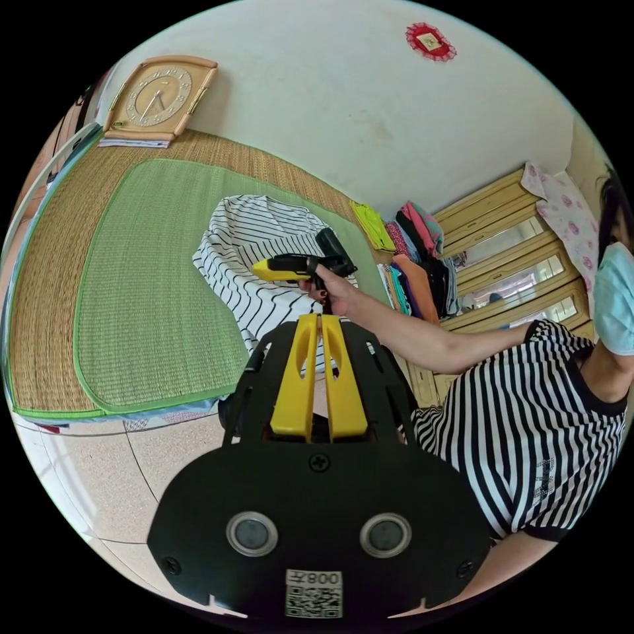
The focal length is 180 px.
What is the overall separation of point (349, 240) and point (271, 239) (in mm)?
398

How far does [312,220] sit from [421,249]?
0.804 metres

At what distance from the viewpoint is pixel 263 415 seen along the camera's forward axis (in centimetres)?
6.4

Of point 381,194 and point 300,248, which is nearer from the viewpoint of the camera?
point 300,248

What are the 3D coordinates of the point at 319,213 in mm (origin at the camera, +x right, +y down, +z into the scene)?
(-7, -422, 648)

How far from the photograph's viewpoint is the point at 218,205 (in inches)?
14.07

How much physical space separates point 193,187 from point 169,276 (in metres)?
0.265

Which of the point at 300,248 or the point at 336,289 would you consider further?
the point at 300,248

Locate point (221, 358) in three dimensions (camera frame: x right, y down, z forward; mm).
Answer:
(-165, 60, 278)

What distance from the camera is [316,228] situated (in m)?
0.592

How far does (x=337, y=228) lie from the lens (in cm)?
69.7

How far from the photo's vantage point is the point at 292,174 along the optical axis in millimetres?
617

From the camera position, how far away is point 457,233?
107.3 cm

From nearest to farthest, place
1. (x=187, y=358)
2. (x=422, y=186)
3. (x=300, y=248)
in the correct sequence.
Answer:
(x=187, y=358) < (x=300, y=248) < (x=422, y=186)

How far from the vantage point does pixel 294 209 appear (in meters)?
0.544

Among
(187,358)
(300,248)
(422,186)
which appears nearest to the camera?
(187,358)

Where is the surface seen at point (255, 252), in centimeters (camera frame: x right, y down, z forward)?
(-15.4, -16.3, 39.9)

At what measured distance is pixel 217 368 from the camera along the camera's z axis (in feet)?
0.879

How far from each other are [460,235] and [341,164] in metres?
1.018

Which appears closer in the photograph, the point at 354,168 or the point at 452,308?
the point at 354,168

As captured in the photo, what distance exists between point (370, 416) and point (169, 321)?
320 millimetres

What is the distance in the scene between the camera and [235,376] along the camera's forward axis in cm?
28.1

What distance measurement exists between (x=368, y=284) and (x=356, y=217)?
1.468 ft
